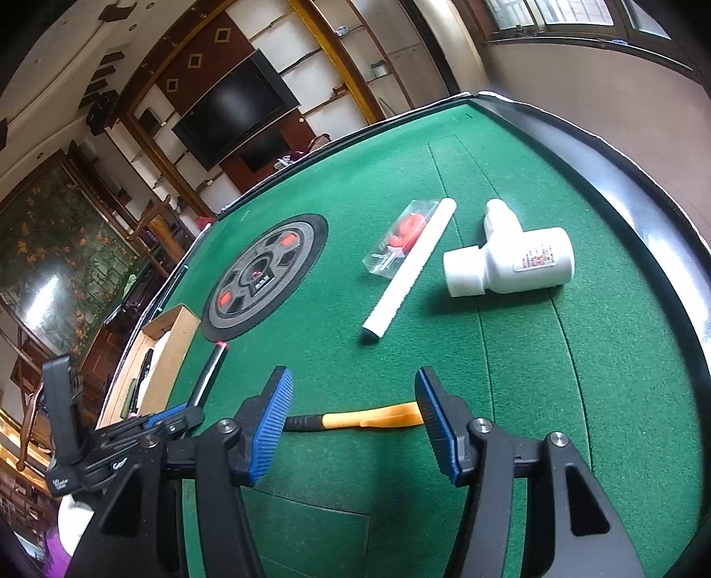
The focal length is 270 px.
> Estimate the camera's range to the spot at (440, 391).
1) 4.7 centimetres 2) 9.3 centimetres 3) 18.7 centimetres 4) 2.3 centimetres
2
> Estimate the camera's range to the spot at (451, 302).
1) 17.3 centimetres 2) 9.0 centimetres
1
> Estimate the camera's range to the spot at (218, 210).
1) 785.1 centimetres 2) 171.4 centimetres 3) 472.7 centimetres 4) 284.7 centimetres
4
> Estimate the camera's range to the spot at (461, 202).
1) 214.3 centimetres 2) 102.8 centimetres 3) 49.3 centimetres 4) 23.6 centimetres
4
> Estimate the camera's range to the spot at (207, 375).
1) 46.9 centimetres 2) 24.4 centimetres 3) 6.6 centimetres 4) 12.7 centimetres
2
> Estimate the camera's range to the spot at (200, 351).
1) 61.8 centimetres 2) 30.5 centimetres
2
